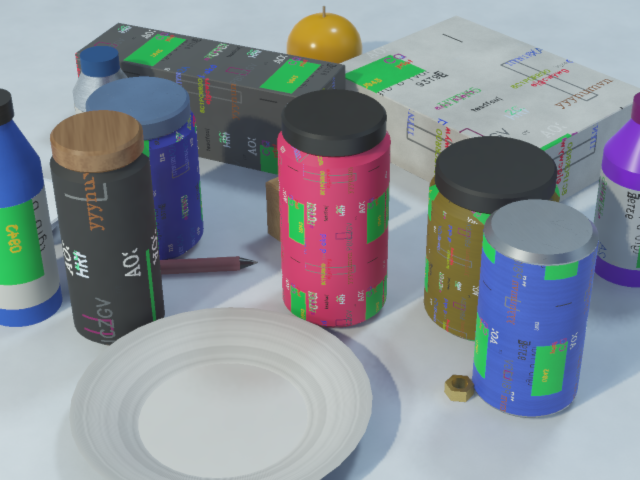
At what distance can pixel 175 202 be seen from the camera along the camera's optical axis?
869 mm

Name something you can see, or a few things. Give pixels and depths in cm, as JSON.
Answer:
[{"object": "box", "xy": [490, 97], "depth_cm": 98.2}, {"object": "can", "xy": [533, 306], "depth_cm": 70.2}]

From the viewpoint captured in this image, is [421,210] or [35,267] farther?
[421,210]

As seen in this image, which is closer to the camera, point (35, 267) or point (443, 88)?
point (35, 267)

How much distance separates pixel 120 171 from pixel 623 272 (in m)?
0.359

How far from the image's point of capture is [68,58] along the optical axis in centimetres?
118.3

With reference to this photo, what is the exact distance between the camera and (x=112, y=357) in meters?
0.778

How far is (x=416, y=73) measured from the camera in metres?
1.019

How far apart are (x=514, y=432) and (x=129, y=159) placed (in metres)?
0.286

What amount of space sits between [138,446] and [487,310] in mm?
222

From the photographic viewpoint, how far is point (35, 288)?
2.698 ft

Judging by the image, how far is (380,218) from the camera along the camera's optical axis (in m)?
0.792

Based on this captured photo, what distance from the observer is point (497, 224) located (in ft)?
2.334

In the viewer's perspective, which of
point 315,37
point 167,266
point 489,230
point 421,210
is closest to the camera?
point 489,230

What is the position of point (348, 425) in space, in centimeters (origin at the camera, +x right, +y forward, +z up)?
(1.7, 72.6, -11.0)

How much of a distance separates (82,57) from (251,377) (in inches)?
12.63

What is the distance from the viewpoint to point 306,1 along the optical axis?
129.3cm

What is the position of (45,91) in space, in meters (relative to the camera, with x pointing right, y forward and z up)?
(-0.252, 1.126, 0.136)
